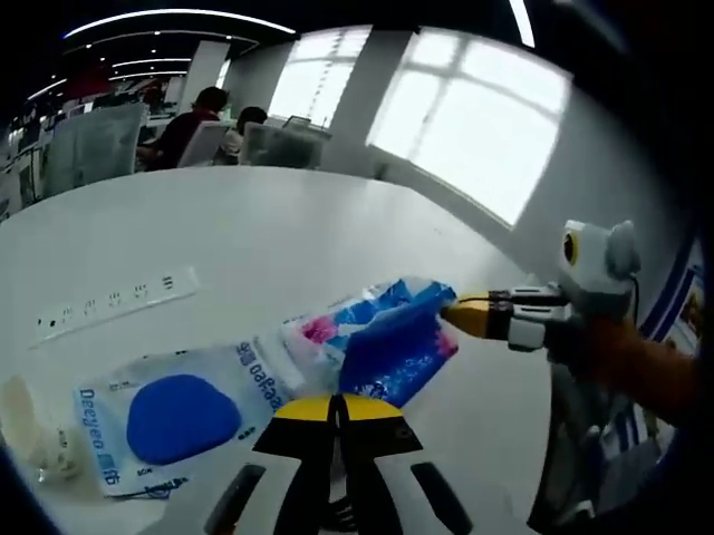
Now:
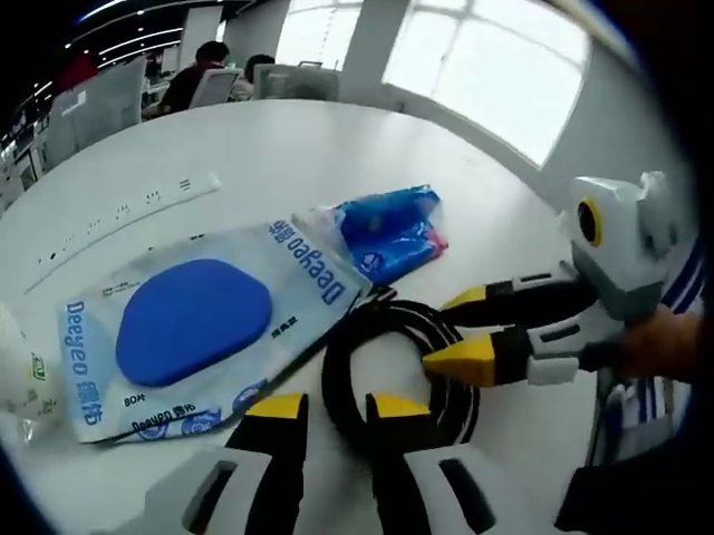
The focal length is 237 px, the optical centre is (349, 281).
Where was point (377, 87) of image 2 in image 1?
[361, 148]
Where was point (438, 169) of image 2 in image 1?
[400, 262]
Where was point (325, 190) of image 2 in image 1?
[286, 303]
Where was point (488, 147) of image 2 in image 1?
[463, 212]
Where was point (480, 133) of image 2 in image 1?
[456, 197]
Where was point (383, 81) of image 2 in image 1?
[366, 142]
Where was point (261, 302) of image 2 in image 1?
[231, 415]
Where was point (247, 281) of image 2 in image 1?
[220, 397]
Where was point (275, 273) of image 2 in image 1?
[240, 391]
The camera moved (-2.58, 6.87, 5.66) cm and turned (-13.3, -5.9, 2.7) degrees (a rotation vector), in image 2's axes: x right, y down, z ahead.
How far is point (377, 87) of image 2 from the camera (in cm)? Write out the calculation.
In image 1: (361, 148)
Lens distortion: too large to triangulate
Depth ~ 206.1 cm
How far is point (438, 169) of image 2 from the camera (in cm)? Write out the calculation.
In image 1: (400, 262)
Lens distortion: too large to triangulate
Depth ~ 44.0 cm
